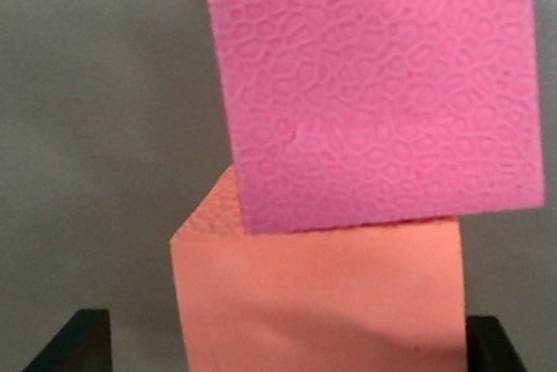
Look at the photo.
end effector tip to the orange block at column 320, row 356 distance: 3.9 cm
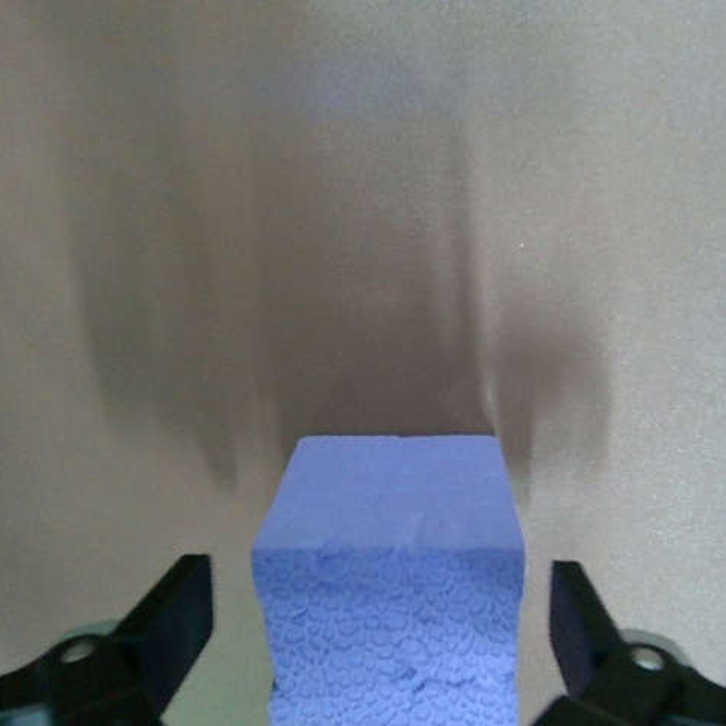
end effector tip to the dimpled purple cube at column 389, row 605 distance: 4.7 cm
